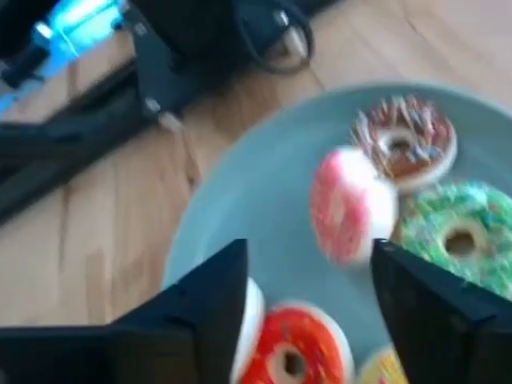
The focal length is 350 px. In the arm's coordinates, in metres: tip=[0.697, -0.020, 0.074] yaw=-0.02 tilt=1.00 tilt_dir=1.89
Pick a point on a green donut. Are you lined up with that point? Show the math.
Green donut: at (463, 207)
Spot straight below the gripper: (362, 295)
Error right in the picture ≈ 0.047 m
Error up in the picture ≈ 0.026 m
Picture right, in the arm's axes = (cos(yaw), sin(yaw)) = (cos(-0.02), sin(-0.02)) = (1.000, -0.020)
Picture up, in the arm's axes = (-sin(yaw), cos(yaw)) = (0.020, 1.000)
Move = error right · picture right + error up · picture up = 0.047 · (1.000, -0.020) + 0.026 · (0.020, 1.000) = (0.048, 0.025) m
Target = tip + move = (0.697, -0.020) + (0.048, 0.025) = (0.745, 0.005) m
Length of the move = √(0.048² + 0.025²) = 0.054 m
Lined up (within 0.02 m)? 0.054 ≥ 0.02, so no
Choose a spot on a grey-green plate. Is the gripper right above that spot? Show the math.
Grey-green plate: at (250, 202)
Spot straight below the gripper: (362, 295)
Error right in the picture ≈ -0.055 m
Error up in the picture ≈ 0.058 m
Picture right, in the arm's axes = (cos(yaw), sin(yaw)) = (cos(-0.02), sin(-0.02)) = (1.000, -0.020)
Picture up, in the arm's axes = (-sin(yaw), cos(yaw)) = (0.020, 1.000)
Move = error right · picture right + error up · picture up = -0.055 · (1.000, -0.020) + 0.058 · (0.020, 1.000) = (-0.054, 0.059) m
Target = tip + move = (0.697, -0.020) + (-0.054, 0.059) = (0.643, 0.039) m
Length of the move = √((-0.054)² + 0.059²) = 0.080 m
Lined up (within 0.02 m)? 0.080 ≥ 0.02, so no
